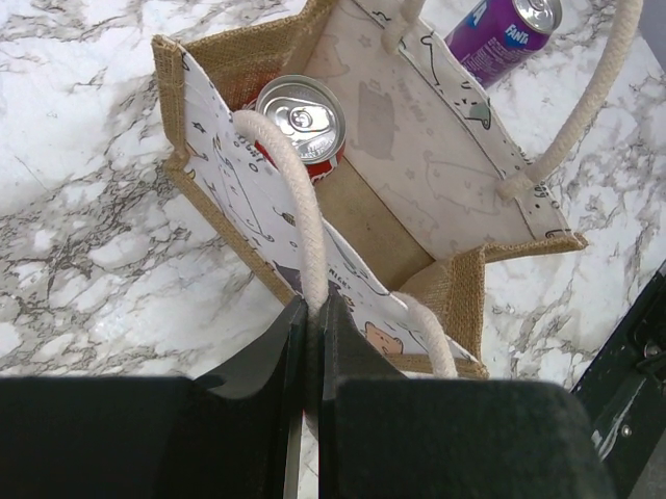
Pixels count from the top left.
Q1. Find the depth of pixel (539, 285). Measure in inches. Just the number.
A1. 17.0

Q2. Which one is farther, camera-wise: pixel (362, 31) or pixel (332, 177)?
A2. pixel (332, 177)

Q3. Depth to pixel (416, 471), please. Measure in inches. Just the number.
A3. 1.2

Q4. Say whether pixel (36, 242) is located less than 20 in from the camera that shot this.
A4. Yes.

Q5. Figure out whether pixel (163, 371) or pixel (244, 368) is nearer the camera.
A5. pixel (244, 368)

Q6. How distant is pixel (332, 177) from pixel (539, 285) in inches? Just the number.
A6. 9.9

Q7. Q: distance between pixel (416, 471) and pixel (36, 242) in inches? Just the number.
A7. 12.7

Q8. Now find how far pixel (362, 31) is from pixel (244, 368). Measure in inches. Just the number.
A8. 9.5

